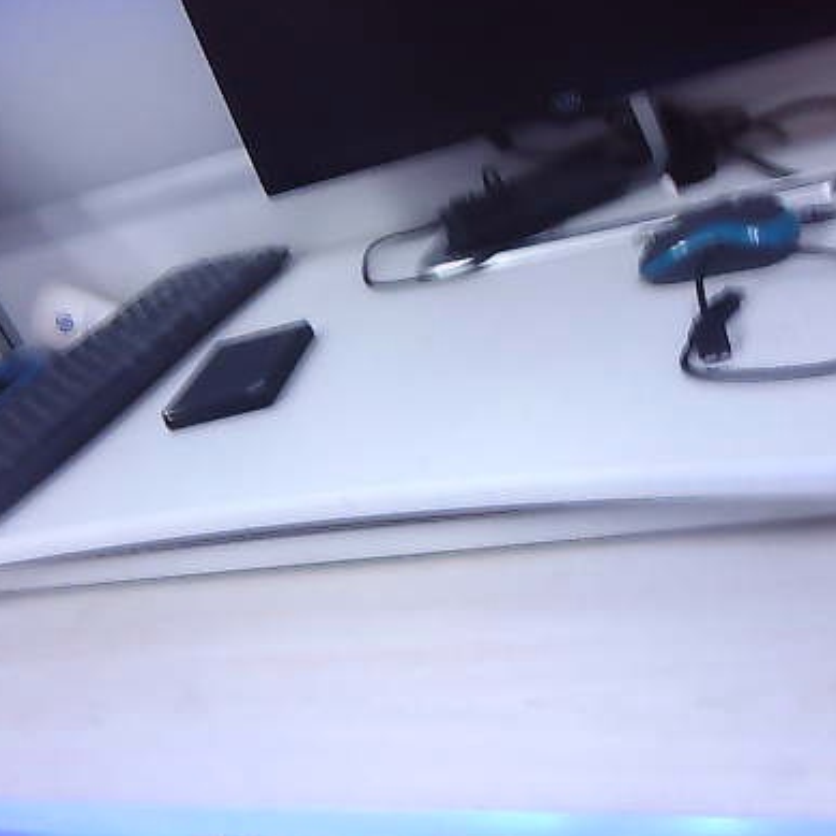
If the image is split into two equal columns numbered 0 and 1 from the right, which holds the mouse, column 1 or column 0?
column 0
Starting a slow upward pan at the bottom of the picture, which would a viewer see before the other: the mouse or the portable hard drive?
the portable hard drive
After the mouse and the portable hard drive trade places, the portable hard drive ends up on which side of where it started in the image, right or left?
right
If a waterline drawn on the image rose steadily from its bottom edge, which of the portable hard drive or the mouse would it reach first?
the portable hard drive
